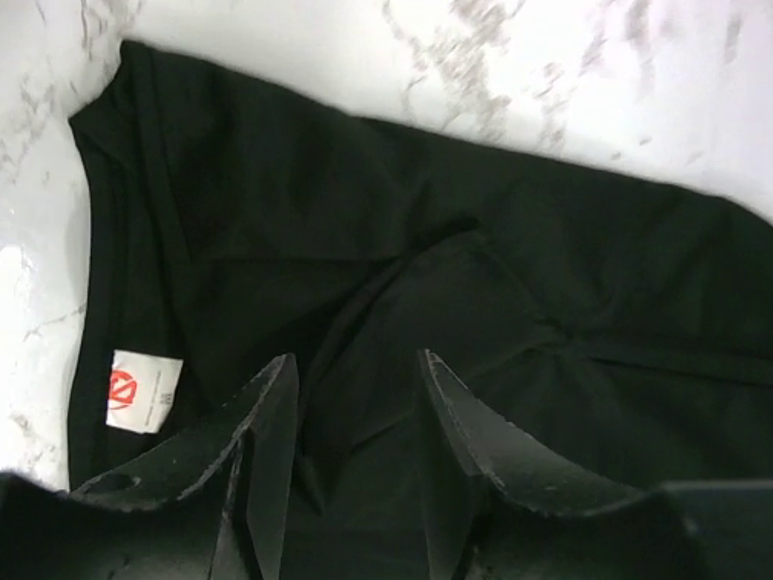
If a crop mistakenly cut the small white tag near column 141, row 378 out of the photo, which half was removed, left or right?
left
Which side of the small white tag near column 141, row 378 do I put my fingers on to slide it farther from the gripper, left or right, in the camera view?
right
